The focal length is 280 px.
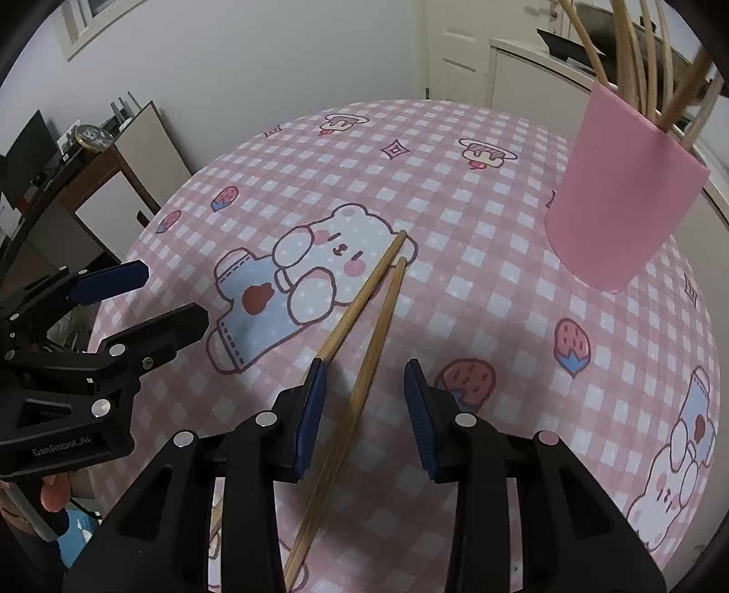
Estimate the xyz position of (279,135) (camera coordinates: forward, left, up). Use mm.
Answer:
(259, 91, 173)

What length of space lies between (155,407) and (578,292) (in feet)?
0.867

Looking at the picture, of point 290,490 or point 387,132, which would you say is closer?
point 290,490

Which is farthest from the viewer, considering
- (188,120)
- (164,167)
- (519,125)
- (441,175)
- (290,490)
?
(188,120)

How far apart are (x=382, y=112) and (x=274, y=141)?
11.9 centimetres

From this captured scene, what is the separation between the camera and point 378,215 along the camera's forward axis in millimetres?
177

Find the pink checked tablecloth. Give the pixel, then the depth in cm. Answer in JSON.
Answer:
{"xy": [455, 219], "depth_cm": 16.8}

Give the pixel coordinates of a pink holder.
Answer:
(619, 205)

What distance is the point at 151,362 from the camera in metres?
0.080

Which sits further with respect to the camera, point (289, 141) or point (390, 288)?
point (289, 141)

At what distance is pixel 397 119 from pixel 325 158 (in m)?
0.096

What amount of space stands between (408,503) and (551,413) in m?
0.078

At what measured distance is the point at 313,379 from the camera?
0.329 feet

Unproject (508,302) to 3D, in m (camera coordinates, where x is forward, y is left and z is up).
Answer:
(0.136, -0.077, -0.003)

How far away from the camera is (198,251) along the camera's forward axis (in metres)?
0.184

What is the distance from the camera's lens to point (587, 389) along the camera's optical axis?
0.105 m

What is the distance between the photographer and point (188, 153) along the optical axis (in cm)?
112.9

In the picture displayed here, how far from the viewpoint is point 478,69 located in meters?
0.834

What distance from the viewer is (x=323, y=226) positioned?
0.177 m
